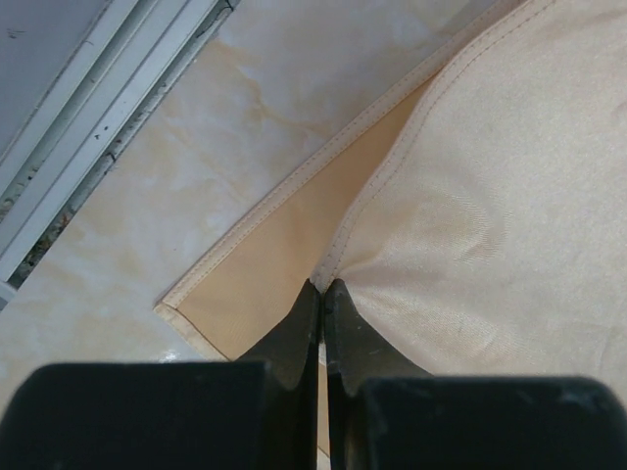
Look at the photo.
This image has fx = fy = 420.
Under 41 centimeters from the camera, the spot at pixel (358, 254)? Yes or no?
yes
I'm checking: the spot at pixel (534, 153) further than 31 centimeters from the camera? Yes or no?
no
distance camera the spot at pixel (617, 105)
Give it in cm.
approx. 17.8 centimeters
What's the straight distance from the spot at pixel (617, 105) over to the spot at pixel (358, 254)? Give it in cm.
approx. 13.0 centimeters
